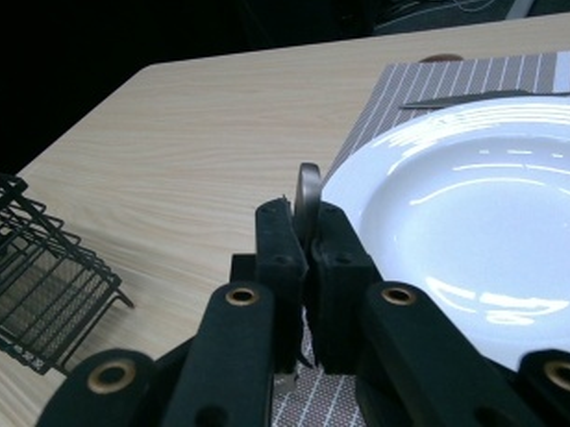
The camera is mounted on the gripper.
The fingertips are 14.1 cm off the table.
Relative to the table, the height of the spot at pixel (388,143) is 3.5 cm.
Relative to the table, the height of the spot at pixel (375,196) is 2.7 cm.
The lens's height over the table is 21.9 cm.
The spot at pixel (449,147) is 2.6 cm above the table.
